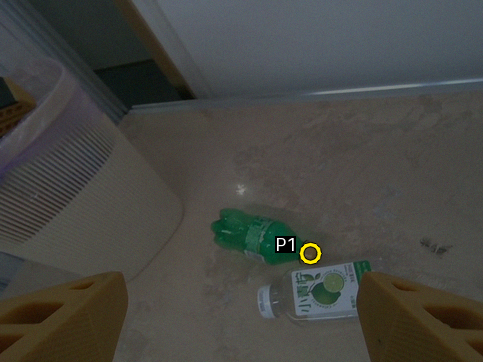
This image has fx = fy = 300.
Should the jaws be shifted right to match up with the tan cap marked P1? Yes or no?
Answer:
yes
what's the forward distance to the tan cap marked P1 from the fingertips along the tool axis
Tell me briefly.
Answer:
About 222 millimeters, forward only.
